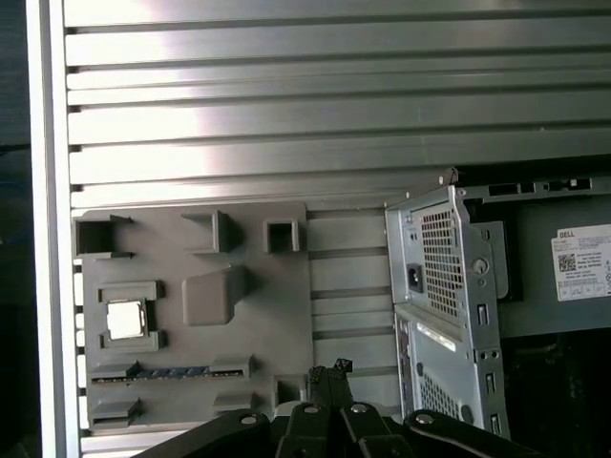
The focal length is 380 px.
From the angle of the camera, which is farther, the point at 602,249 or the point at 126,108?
the point at 126,108

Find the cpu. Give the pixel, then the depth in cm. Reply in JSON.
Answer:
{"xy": [127, 320], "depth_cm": 35.0}

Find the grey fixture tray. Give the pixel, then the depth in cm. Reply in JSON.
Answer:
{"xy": [259, 316], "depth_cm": 36.8}

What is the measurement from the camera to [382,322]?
378 millimetres

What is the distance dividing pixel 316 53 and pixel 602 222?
0.292m

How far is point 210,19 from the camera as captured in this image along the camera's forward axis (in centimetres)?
38.3

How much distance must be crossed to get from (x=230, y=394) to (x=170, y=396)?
0.058m

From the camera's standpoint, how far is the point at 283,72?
38.4 cm

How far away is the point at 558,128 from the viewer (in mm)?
389

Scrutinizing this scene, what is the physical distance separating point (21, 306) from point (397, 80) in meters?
1.345

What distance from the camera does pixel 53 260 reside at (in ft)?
1.221

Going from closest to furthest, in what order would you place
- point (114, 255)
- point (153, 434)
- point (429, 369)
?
point (429, 369)
point (114, 255)
point (153, 434)

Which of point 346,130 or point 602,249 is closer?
point 602,249

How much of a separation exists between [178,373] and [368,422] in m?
0.297

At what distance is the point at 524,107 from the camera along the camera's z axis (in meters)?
0.389

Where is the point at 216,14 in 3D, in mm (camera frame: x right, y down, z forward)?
(-90, -225, 383)

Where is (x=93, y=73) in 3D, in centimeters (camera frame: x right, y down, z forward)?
(-21.3, -16.2, 37.8)

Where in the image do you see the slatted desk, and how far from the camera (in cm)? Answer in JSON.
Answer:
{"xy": [287, 125], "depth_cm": 38.2}

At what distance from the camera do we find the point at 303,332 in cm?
36.9

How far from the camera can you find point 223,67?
382 millimetres
